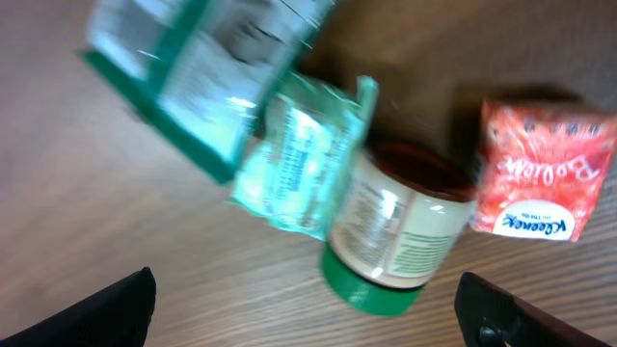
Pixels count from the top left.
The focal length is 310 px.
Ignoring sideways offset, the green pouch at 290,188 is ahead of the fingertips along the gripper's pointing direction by 94 mm.
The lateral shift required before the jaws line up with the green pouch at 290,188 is 9 mm to the left.
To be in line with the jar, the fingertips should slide 47 mm to the right.
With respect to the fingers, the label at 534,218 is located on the right.
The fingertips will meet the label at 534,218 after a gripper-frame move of 123 mm to the right, 20 mm down and 70 mm forward.
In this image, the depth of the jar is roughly 147 mm.
